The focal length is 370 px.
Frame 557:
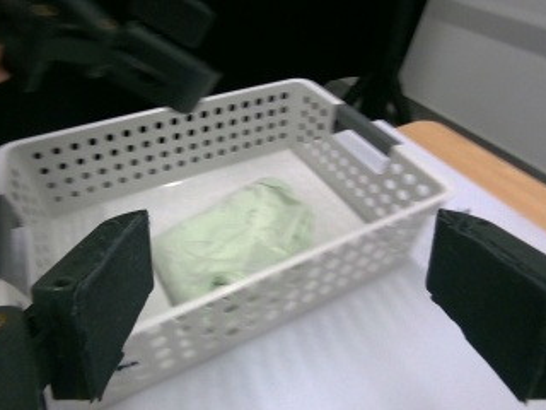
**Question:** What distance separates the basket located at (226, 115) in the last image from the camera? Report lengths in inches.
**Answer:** 14.5 in

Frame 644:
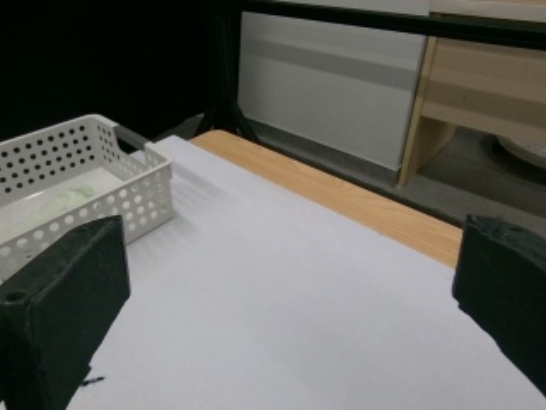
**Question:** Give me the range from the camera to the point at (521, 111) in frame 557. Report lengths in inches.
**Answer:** 51.0 in

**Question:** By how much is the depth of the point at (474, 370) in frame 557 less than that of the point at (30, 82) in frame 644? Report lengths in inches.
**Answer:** 29.6 in

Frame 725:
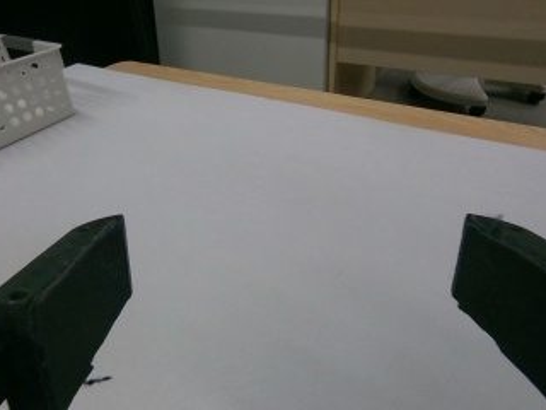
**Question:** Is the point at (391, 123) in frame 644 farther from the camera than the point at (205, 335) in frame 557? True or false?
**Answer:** true

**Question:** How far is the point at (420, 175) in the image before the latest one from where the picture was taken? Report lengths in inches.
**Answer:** 64.0 in

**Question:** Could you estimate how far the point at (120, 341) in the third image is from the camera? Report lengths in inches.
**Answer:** 8.1 in

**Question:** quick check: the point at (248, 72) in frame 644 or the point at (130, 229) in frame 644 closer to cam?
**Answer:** the point at (130, 229) in frame 644

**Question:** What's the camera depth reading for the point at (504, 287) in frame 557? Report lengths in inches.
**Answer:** 2.9 in

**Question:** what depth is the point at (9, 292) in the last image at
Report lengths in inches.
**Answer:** 2.4 in

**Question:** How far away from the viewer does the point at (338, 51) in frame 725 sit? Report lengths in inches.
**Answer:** 56.8 in

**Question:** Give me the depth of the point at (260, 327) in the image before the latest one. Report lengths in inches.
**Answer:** 13.2 in

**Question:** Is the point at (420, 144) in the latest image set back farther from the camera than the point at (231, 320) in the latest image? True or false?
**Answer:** true

